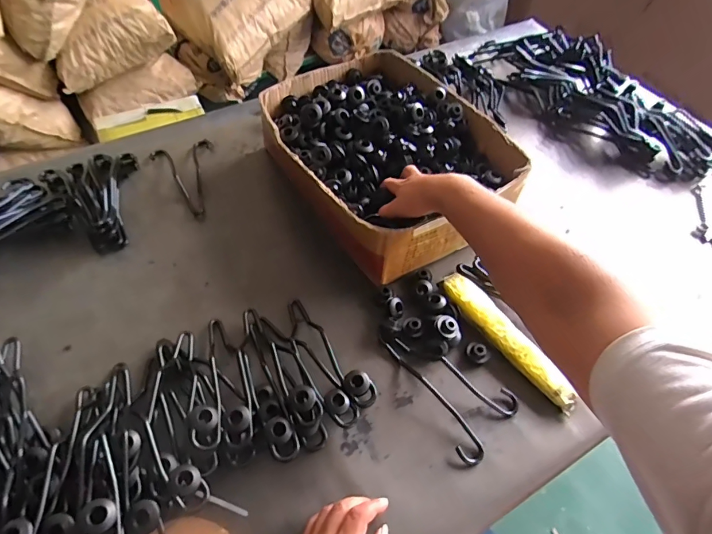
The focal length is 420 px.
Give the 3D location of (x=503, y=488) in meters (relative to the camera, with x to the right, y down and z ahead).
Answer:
(0.186, 0.283, 0.524)

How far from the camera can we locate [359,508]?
43.3 centimetres

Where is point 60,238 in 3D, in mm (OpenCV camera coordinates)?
(-484, -45, 660)

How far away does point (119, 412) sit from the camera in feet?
1.539

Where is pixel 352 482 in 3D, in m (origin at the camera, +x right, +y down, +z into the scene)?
(-0.005, 0.266, 0.498)

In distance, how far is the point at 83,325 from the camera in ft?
1.936

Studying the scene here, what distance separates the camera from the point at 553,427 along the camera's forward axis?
568 millimetres

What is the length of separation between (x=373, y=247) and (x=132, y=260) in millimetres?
396

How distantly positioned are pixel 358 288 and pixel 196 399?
299 mm

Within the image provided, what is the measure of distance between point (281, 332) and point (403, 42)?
6.585 ft

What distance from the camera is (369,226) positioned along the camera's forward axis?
0.586 metres

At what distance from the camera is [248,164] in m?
0.823

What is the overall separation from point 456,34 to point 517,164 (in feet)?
5.956

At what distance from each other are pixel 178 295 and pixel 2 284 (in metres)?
0.270

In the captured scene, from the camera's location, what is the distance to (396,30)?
211.5 centimetres

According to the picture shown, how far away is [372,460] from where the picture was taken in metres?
0.518

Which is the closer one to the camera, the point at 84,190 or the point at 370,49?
the point at 84,190

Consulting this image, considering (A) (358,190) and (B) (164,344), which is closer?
(B) (164,344)

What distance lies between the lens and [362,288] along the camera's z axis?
0.679 metres

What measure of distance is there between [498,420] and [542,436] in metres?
0.061

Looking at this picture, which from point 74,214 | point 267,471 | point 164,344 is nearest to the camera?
point 267,471

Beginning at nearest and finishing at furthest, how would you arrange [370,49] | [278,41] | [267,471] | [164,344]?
[267,471], [164,344], [278,41], [370,49]

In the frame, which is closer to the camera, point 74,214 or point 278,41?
point 74,214
